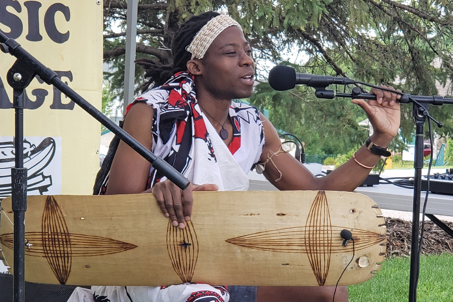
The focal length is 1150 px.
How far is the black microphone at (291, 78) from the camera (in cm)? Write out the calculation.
Edges: (268, 80), (352, 80)
Physical size across the line of sight ~ 17.9 cm
Size in pixels = 352 - 268 = 84 px
Depth = focal length * physical size / size in pixels = 1150 * 17.9 / 84 = 245.1 cm
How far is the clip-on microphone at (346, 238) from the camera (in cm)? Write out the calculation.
Edges: (345, 229), (345, 246)
Physical size across the line of sight ~ 3.5 cm
Size in pixels = 246 - 229 = 17 px
Depth = focal length * physical size / size in pixels = 1150 * 3.5 / 17 = 236.8 cm
